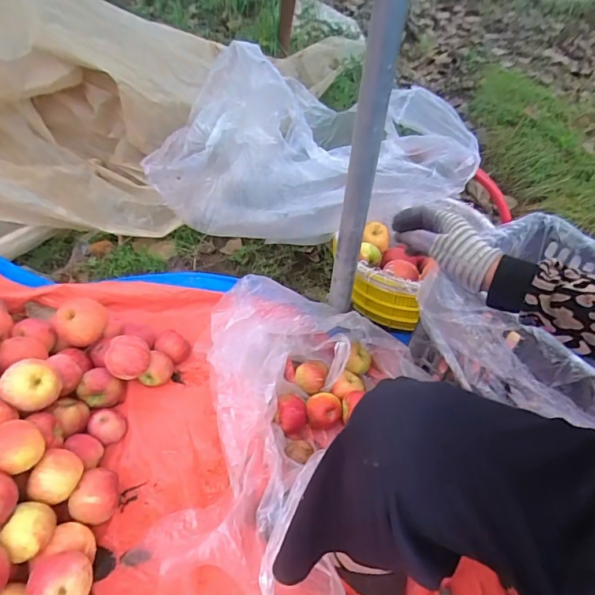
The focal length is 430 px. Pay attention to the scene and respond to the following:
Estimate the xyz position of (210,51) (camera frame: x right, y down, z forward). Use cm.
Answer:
(-23.9, -67.5, 117.4)

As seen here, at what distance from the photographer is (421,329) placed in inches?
31.60

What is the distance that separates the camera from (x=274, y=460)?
2.200 feet

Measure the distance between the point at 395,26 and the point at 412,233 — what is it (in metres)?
0.314

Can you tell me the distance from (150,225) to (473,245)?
815mm

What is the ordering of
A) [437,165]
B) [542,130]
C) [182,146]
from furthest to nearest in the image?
[542,130]
[182,146]
[437,165]

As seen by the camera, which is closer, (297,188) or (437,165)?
(437,165)

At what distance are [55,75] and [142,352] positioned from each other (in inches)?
25.38

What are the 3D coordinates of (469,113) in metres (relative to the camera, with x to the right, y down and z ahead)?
(0.704, -0.754, 1.752)

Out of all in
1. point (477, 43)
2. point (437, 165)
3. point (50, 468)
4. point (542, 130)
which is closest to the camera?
point (50, 468)

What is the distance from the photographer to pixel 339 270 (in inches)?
32.15

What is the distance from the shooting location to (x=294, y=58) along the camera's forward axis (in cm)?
119.8

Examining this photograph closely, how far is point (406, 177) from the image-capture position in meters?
0.735

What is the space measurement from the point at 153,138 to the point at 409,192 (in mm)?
672

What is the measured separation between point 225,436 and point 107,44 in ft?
2.682

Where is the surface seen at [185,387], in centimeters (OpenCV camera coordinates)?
(-22.4, 18.1, 85.6)

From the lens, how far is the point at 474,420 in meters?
0.337

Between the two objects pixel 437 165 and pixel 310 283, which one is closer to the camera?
pixel 437 165

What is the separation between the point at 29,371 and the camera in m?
0.638

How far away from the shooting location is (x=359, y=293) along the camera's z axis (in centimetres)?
95.4

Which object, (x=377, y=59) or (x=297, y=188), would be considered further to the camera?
(x=297, y=188)

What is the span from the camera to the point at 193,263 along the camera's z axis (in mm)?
1057

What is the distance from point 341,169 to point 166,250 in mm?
498
